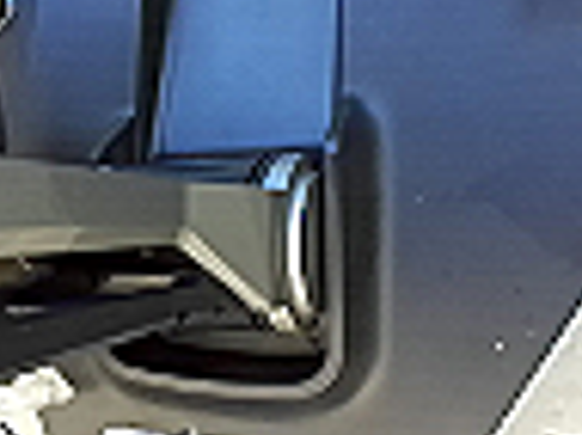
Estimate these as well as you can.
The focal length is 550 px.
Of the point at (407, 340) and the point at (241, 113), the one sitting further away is the point at (241, 113).
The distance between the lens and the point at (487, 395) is 14.4 inches.
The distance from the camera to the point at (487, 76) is 14.7 inches.
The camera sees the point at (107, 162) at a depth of 19.9 inches.
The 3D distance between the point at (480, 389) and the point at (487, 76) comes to 8.3 inches.
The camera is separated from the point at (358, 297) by 15.1 inches.
